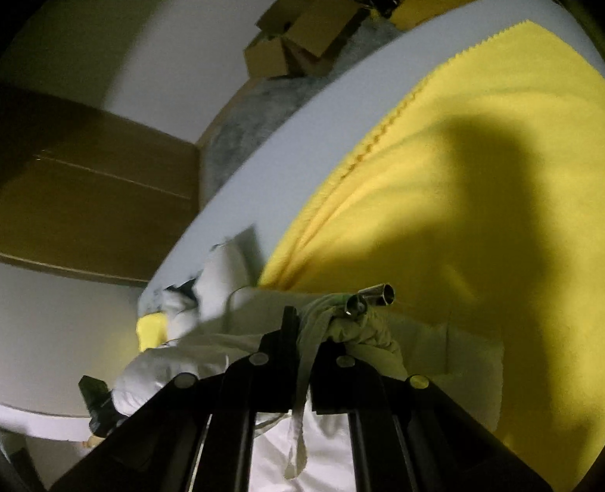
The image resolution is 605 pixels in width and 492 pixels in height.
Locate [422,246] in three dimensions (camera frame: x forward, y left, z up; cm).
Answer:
(16.7, -9.1, 0.0)

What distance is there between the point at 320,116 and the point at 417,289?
0.222m

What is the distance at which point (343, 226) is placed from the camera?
212 mm

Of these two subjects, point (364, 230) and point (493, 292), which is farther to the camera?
point (364, 230)

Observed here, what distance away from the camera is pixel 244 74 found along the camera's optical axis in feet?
3.756

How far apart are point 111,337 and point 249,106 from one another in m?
1.280

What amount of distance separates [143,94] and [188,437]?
1.660 meters

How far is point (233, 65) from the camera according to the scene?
107.0cm

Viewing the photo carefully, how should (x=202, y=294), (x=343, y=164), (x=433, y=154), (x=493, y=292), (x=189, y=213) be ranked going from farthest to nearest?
(x=189, y=213) → (x=202, y=294) → (x=343, y=164) → (x=433, y=154) → (x=493, y=292)

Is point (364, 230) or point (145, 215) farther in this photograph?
point (145, 215)

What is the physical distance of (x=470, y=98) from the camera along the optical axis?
138 mm

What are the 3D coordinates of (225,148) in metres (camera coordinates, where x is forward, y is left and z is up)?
(1.214, 0.428, 0.546)

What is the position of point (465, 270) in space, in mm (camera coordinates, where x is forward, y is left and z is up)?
(143, -118, -17)

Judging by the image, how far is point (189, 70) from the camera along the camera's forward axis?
994mm

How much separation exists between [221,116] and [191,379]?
1633 millimetres

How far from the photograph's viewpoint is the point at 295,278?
0.235m

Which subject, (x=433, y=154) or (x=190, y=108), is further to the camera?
(x=190, y=108)

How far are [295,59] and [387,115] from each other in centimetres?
78.8

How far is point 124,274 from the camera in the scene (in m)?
0.754

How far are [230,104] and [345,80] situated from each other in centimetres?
134.4

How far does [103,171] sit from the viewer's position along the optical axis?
84.2cm

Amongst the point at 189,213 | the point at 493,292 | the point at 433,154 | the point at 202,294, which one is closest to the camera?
the point at 493,292

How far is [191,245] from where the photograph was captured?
427 millimetres
